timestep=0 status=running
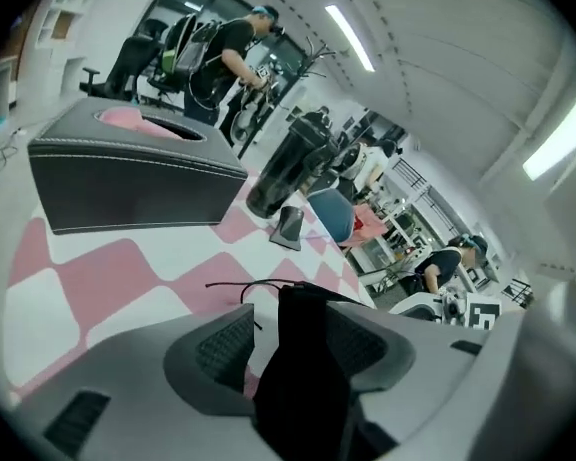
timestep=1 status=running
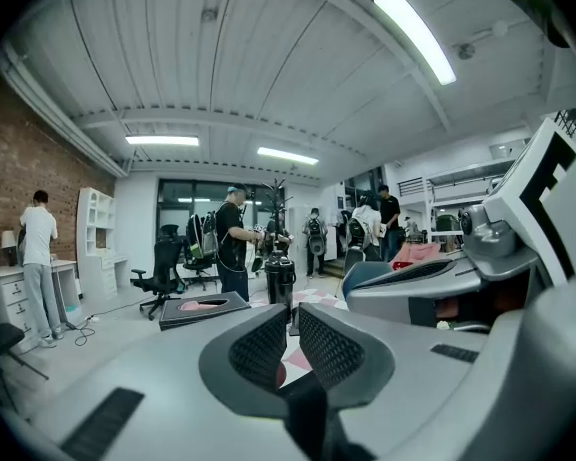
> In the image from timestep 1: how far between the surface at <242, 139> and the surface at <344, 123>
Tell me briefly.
Roughly 188.8 cm in a straight line.
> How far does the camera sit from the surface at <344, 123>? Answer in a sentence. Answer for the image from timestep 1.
The camera is 213.4 cm from the surface at <344, 123>.
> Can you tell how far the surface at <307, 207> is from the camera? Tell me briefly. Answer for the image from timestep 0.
Roughly 50.6 cm from the viewpoint.
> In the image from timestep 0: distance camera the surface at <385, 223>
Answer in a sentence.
It's 222.3 cm away.
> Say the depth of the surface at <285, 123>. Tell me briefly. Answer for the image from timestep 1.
Roughly 222.8 cm from the viewpoint.
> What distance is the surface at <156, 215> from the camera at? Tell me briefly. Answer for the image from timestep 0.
13.5 cm, roughly.
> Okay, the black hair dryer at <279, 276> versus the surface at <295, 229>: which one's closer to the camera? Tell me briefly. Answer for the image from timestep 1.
The black hair dryer at <279, 276>, I think.
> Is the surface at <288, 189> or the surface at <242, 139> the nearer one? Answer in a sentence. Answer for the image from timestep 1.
The surface at <242, 139> is the nearer one.
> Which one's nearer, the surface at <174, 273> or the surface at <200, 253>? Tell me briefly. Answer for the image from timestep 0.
The surface at <174, 273>.
